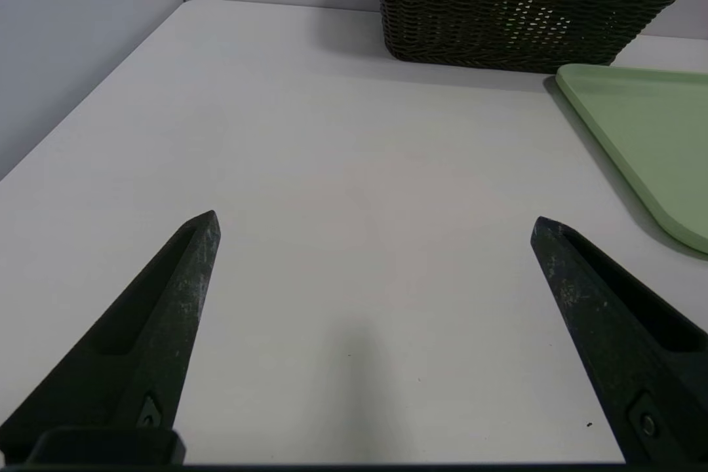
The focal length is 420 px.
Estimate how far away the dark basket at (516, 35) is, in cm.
40.5
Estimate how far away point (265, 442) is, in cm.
16.5
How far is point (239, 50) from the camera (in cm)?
44.3
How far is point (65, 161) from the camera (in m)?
0.288
